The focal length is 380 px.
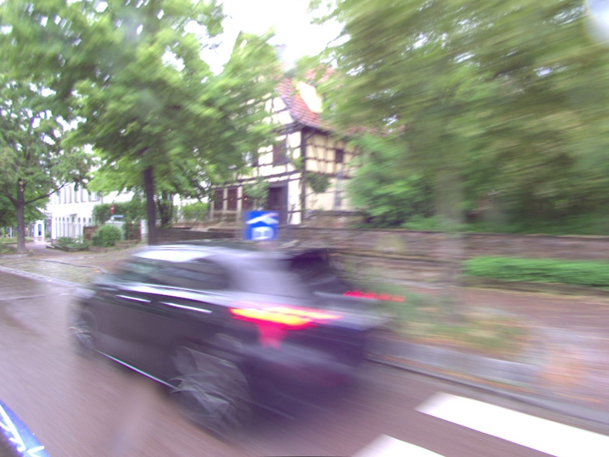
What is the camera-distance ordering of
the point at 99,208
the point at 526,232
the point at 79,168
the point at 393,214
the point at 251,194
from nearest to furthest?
the point at 526,232 < the point at 393,214 < the point at 251,194 < the point at 79,168 < the point at 99,208

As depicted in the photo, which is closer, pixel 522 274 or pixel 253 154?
pixel 522 274

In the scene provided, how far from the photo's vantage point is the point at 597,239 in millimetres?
7692

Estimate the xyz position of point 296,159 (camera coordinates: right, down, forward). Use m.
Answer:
(-0.41, -3.36, 18.97)

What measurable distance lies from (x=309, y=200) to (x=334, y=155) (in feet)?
10.2

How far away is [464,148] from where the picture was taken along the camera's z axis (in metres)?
4.26

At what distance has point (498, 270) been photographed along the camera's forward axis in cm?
823

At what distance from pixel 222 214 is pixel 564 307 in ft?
64.5

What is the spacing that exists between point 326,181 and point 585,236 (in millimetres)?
12928

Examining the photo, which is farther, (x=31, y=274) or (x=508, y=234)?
(x=31, y=274)

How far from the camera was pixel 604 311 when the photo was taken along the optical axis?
20.3 feet

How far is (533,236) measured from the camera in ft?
27.6

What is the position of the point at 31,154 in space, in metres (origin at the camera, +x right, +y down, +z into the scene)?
(-16.56, -4.39, 23.06)

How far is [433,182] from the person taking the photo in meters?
11.8

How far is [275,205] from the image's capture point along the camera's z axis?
21.6 m

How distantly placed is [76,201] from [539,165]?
38.9 m

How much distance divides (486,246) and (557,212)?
2039 mm

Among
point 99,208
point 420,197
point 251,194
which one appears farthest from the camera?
point 99,208

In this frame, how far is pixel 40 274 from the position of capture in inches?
606

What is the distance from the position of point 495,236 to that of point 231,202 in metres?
16.9

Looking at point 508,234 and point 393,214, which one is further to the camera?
point 393,214

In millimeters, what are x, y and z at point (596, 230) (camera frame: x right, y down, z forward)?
(6192, 40, 8028)

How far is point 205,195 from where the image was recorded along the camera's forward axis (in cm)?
2098
